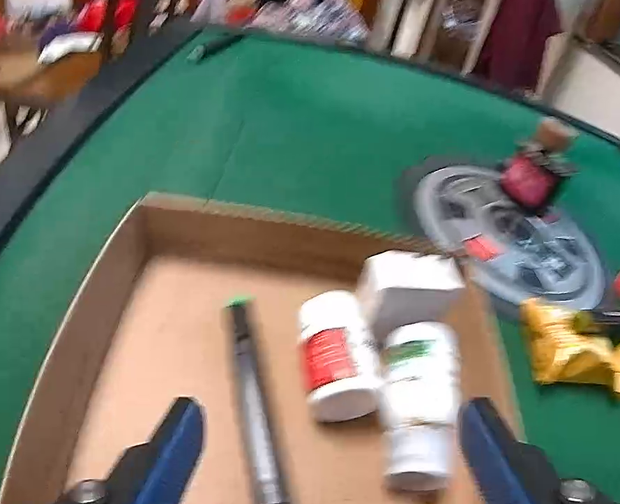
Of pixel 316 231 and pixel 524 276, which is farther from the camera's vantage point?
pixel 524 276

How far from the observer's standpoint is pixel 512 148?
0.489 m

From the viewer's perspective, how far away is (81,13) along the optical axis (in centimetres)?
179.8

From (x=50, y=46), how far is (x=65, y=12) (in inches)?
27.43

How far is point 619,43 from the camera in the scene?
4.882 feet

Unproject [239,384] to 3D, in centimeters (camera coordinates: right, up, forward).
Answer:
(-3.2, -6.0, 18.6)

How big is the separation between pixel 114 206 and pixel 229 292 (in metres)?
0.116

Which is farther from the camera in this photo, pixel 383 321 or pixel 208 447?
pixel 383 321

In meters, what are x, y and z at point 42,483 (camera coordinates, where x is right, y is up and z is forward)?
(-0.113, -0.091, 0.133)

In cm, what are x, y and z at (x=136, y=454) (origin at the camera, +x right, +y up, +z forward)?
(-3.9, -4.3, 8.1)

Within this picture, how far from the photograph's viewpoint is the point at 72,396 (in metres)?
0.167

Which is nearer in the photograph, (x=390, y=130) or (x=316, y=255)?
(x=316, y=255)

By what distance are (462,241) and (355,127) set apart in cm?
17.9

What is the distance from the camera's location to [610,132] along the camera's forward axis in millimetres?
1455

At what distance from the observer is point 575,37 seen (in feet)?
5.386

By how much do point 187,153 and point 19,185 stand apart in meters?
0.142

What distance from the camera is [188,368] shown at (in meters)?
0.201

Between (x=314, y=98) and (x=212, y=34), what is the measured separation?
26.0 cm

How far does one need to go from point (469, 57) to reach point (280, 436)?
52.78 inches

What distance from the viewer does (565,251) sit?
1.132ft

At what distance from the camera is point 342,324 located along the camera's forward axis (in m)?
0.196

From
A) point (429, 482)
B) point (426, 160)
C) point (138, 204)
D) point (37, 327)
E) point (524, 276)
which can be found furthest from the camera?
point (426, 160)

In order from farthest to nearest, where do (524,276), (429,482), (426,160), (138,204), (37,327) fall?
(426,160)
(524,276)
(138,204)
(37,327)
(429,482)
